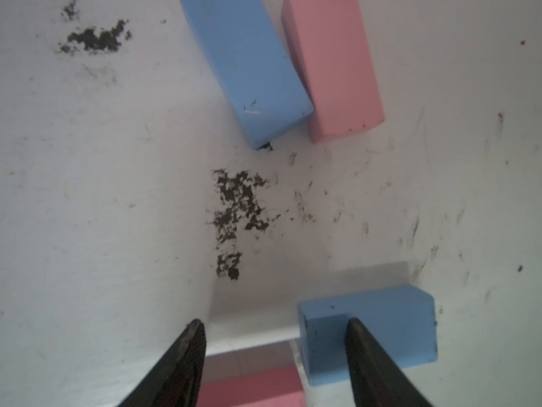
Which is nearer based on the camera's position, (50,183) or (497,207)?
(50,183)

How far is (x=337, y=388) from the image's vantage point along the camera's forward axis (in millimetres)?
113

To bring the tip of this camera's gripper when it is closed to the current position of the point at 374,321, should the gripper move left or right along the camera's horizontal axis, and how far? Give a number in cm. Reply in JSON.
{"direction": "right", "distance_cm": 4.3}

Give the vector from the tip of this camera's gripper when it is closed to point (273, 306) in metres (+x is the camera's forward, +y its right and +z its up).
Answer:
(0.013, -0.001, 0.004)

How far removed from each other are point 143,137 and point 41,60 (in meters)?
0.05

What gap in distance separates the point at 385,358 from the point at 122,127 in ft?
0.42

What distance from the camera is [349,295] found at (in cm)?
11.1

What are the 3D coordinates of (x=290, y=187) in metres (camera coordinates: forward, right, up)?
(0.108, 0.010, 0.007)

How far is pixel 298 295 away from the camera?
11.0cm

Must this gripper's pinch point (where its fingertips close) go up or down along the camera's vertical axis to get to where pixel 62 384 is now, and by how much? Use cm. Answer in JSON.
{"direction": "down", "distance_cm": 2.2}

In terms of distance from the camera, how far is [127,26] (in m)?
0.10

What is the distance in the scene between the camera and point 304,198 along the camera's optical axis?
10.9 cm

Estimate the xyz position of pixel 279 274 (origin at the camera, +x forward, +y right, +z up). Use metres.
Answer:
(0.109, 0.004, -0.031)

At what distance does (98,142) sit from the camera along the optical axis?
0.323 feet

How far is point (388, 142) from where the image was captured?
0.371ft

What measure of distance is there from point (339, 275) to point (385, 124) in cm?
7.4

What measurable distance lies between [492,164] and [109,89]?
0.19 meters

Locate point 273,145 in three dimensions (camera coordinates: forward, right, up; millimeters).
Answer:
(107, 1, 25)

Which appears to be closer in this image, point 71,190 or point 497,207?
point 71,190

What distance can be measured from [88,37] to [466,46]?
181mm

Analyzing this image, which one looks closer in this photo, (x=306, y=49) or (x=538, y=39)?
(x=306, y=49)

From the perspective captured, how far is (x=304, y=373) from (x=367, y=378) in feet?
0.15

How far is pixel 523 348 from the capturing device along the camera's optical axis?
0.12 m

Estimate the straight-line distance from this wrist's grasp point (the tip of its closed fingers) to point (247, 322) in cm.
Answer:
1.8

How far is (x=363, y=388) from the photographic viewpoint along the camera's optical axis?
8.0 cm
